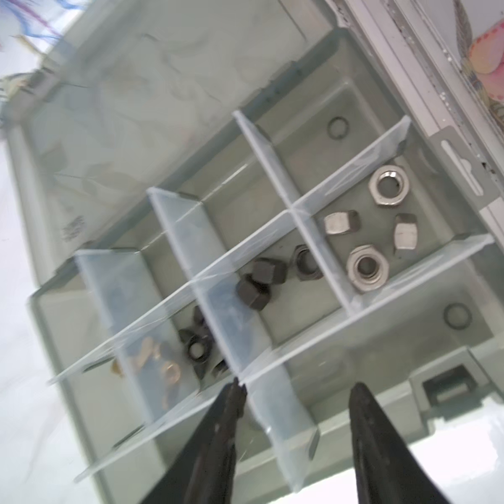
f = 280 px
Q1. Guess how far the silver nut seen at [390, 179] is from the lens.
A1. 189 millimeters.

Q2. Is my end effector aligned on the silver nut seen at [390, 179] inside 50 millimeters? Reply YES or NO.
A2. NO.

